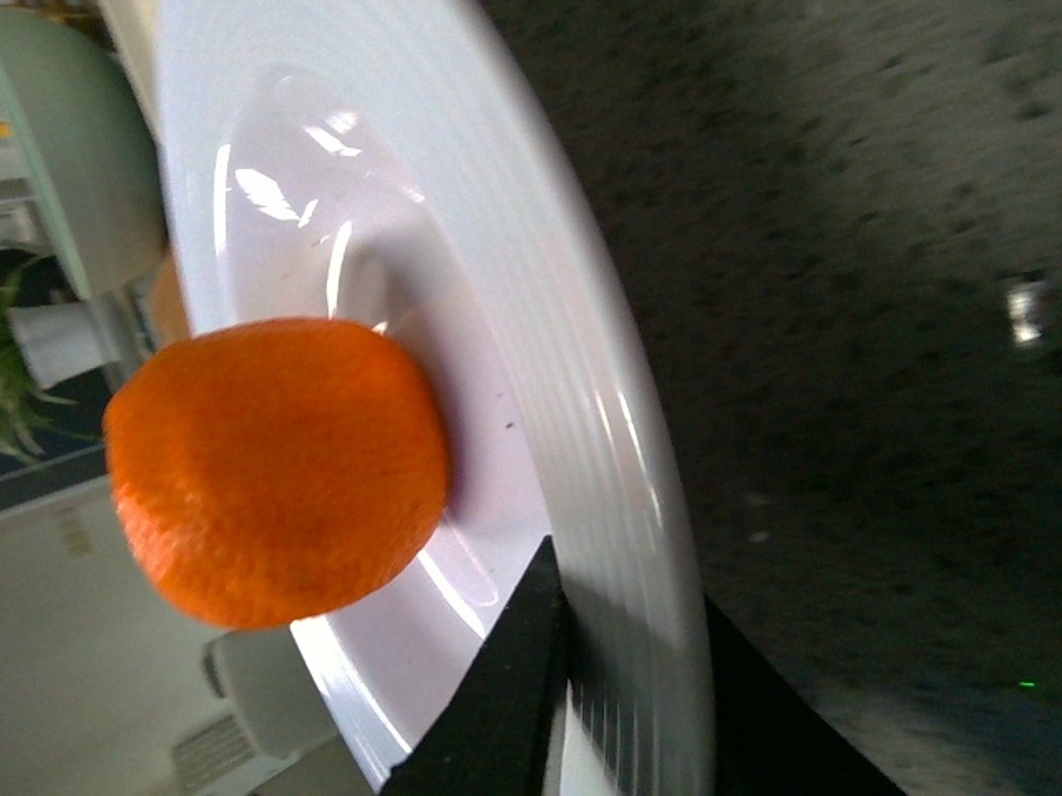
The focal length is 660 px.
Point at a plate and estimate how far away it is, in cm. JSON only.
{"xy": [367, 169], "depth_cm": 13.9}
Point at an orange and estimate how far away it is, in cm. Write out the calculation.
Position in the image: (277, 463)
Edges: (117, 513), (441, 426)
Size in the image = √((441 - 117)² + (513 - 426)²) = 335 px
True size ≈ 6.7 cm
Depth = focal length × true size / size in the image = 660 × 6.7 / 335 = 13.2 cm
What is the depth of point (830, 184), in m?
0.07
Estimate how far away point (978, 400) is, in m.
0.07
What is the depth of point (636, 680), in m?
0.07
